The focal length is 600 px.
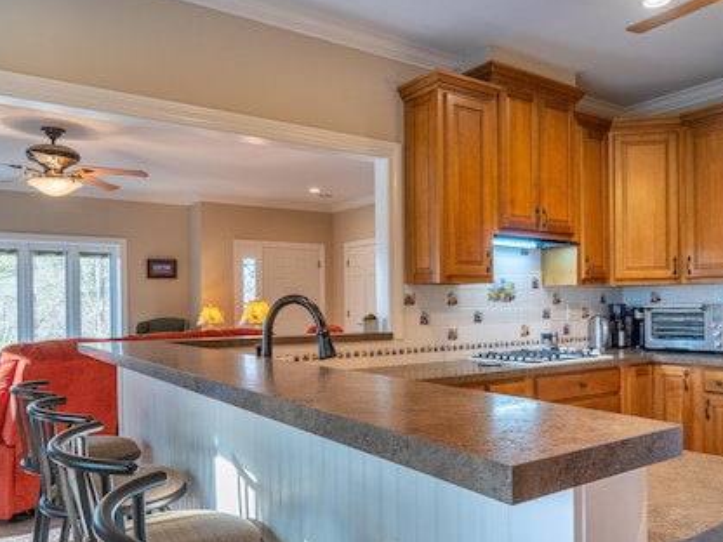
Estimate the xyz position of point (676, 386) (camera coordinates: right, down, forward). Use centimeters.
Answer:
(195, 71, 353)

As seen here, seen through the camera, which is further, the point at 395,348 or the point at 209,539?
the point at 395,348

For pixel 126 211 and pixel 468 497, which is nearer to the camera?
pixel 468 497

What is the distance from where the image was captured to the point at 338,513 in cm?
122

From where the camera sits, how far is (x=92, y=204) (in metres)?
7.48

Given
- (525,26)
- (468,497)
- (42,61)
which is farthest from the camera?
(525,26)

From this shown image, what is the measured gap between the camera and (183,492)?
1.84 meters

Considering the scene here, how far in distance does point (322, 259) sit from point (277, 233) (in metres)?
0.76

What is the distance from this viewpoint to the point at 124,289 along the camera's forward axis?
24.9 feet

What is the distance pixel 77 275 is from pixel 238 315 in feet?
6.39

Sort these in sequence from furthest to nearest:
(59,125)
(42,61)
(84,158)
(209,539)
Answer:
(84,158), (59,125), (42,61), (209,539)

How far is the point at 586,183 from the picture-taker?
155 inches

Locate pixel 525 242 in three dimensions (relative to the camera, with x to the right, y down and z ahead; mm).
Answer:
(1082, -186, 3866)

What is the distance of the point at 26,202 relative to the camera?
7170mm

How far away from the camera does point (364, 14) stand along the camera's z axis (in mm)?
3128

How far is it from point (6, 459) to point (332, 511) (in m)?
2.90

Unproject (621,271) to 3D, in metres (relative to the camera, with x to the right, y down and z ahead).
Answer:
(1.80, 0.01, 4.02)

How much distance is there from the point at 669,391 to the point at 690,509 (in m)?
2.99

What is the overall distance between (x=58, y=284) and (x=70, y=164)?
2.99 meters

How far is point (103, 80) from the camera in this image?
266 centimetres

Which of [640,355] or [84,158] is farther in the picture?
[84,158]

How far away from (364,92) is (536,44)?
3.40 ft

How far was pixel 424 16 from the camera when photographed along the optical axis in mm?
3142
